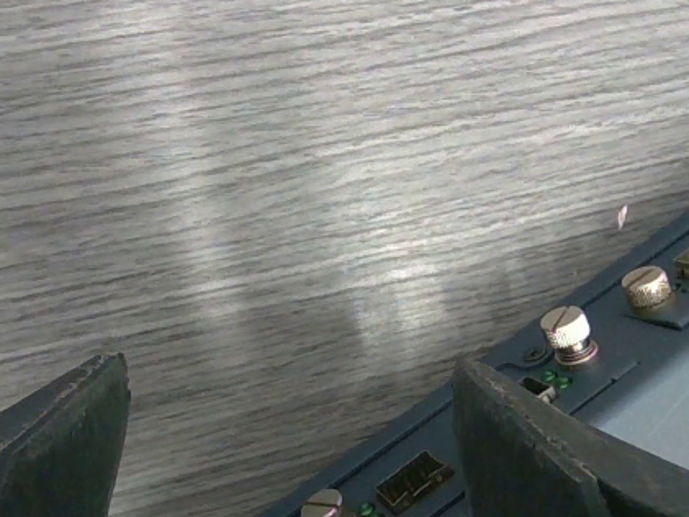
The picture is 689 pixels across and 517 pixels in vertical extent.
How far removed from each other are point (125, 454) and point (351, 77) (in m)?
0.10

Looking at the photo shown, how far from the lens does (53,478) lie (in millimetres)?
101

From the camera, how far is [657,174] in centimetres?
19.9

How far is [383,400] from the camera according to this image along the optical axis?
175 millimetres

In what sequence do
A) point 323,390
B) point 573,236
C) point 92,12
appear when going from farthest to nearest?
point 573,236
point 323,390
point 92,12

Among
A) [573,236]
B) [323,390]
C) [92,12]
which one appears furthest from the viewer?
[573,236]

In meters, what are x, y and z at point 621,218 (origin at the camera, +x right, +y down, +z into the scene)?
(0.074, -0.011, 0.196)

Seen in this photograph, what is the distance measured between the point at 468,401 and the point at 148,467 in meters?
0.07

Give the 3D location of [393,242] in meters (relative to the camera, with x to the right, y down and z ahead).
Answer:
(0.011, -0.004, 0.172)

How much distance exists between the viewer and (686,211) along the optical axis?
20.4 centimetres

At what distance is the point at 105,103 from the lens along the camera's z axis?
5.71 inches

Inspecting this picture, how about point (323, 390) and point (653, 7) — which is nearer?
point (323, 390)

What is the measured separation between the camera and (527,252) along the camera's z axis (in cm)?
18.7

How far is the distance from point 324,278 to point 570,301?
68mm

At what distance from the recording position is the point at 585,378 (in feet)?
0.52

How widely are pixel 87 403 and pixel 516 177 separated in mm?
118

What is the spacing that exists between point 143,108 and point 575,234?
11.5 centimetres

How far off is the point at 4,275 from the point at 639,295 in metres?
0.14

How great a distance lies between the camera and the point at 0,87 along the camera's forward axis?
0.450 ft

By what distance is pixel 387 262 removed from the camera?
172 mm

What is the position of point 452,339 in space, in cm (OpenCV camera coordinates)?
(2.7, 2.1, 18.1)

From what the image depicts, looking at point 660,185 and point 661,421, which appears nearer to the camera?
point 661,421
